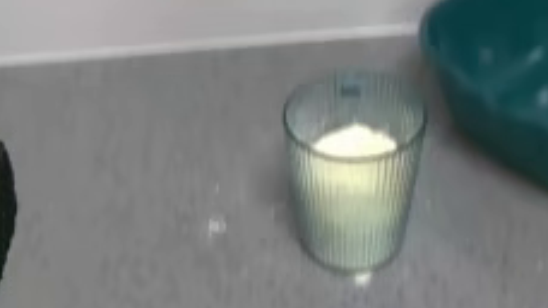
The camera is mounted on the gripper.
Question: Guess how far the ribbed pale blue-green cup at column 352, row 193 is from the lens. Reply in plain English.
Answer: Somewhere near 0.458 m.

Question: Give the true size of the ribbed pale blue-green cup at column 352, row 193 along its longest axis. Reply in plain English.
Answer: close to 0.128 m

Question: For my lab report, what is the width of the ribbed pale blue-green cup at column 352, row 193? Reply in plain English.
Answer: 0.073 m

